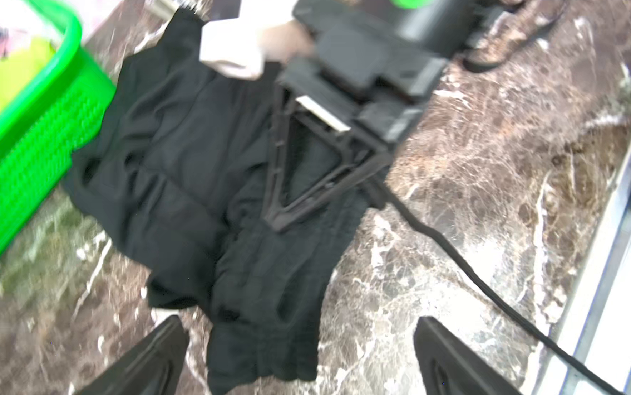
Camera-to-surface at [65, 6] range? approximately 25.2 cm
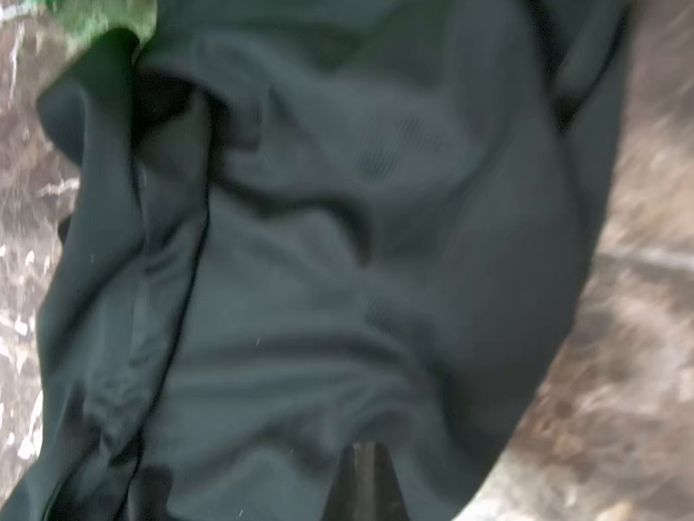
Camera-to-surface at [258, 229] range? approximately 15.4 cm
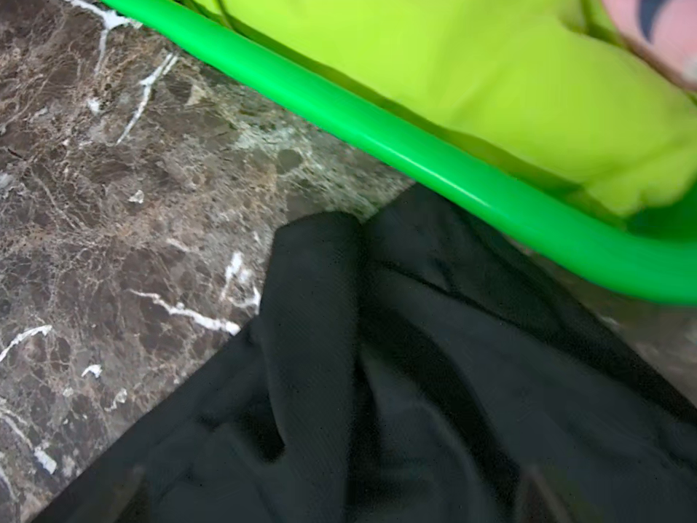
Camera-to-surface at [373, 169] range? approximately 28.4 cm
